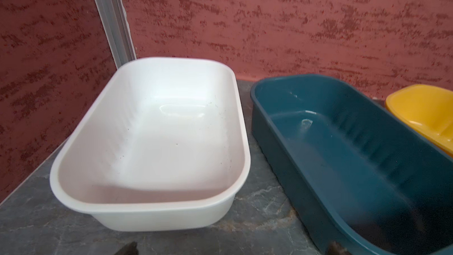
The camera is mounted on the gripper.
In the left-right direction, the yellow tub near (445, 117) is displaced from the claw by 0.355 m right.
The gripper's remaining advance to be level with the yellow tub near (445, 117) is 0.230 m.
